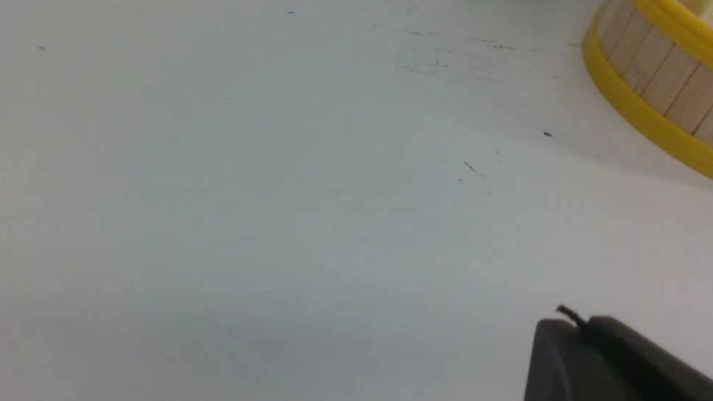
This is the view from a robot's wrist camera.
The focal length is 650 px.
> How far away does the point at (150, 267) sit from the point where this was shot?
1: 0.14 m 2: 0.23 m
2: 0.23 m
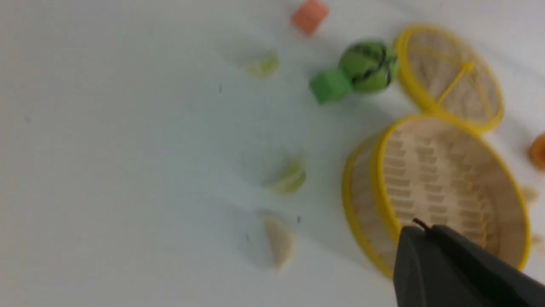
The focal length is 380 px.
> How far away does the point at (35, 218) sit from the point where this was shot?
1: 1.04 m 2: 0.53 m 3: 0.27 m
3: 0.27 m
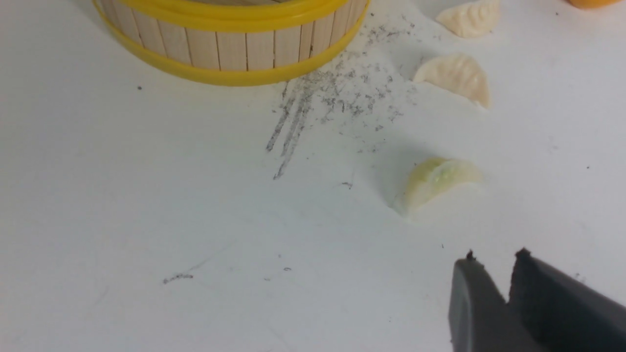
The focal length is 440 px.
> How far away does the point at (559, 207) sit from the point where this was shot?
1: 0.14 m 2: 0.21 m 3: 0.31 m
3: 0.31 m
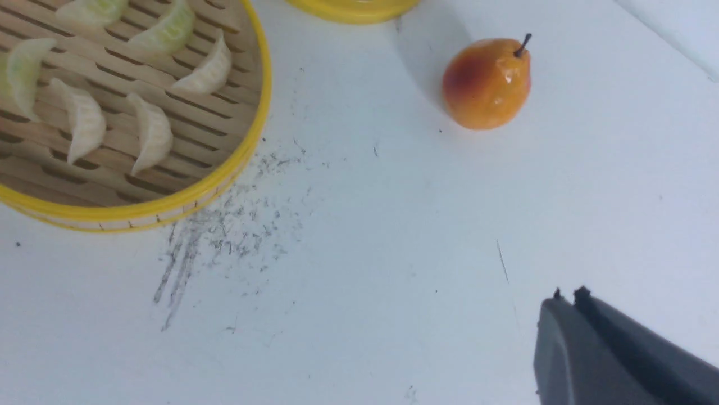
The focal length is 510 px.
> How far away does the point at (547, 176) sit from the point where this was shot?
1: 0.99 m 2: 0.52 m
2: 0.52 m
